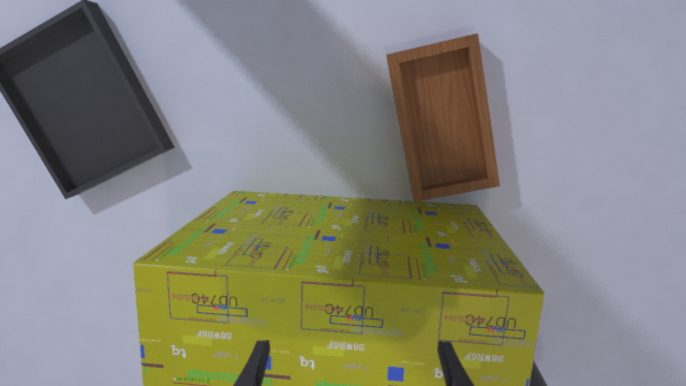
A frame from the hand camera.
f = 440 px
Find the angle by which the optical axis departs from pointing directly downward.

around 15 degrees

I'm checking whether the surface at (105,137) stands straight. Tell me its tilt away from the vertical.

around 90 degrees

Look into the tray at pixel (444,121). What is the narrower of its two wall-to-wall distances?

around 5 cm

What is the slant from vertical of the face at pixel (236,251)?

around 0 degrees

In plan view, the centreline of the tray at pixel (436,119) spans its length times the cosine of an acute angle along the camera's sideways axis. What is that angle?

around 78 degrees

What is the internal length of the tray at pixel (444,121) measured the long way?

around 10 cm

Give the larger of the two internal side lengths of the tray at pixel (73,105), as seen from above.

around 11 cm

